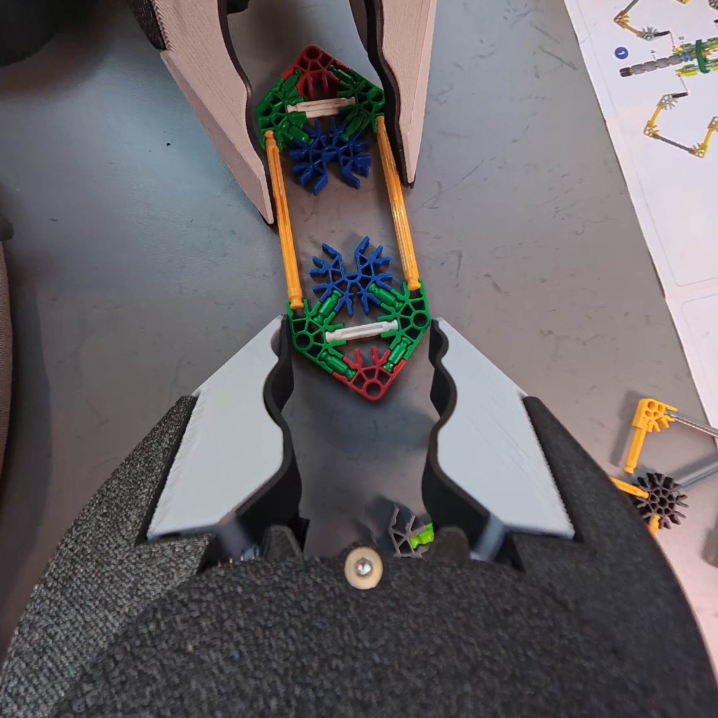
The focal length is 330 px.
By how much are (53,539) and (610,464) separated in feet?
0.81

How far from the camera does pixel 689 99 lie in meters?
0.17

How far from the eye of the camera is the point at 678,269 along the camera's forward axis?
6.24 inches

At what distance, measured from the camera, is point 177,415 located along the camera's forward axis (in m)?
0.09

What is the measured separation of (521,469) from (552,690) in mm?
37

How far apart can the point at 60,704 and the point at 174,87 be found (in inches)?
8.73

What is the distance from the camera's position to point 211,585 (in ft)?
0.17

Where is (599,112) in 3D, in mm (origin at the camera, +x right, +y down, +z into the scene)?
(122, -126, 165)

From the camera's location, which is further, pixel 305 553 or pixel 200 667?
pixel 305 553

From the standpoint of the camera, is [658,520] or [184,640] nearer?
[184,640]

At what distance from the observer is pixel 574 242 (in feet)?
0.52

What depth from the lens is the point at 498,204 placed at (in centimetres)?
16.1

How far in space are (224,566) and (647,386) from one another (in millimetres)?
187

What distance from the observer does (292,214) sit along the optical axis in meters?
0.16

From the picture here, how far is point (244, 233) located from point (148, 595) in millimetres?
145

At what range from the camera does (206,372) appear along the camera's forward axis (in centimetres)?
15.2

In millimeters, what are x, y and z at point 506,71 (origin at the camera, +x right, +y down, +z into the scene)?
(75, -148, 167)

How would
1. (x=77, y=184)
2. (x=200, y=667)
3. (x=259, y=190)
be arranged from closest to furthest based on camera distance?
(x=200, y=667) < (x=259, y=190) < (x=77, y=184)

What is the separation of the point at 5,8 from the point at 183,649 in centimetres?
25.7

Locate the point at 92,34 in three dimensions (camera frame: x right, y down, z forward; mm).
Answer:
(-133, -162, 165)

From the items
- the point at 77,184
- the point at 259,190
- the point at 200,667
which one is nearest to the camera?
the point at 200,667

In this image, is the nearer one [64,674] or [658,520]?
[64,674]

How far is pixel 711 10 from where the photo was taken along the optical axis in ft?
0.56
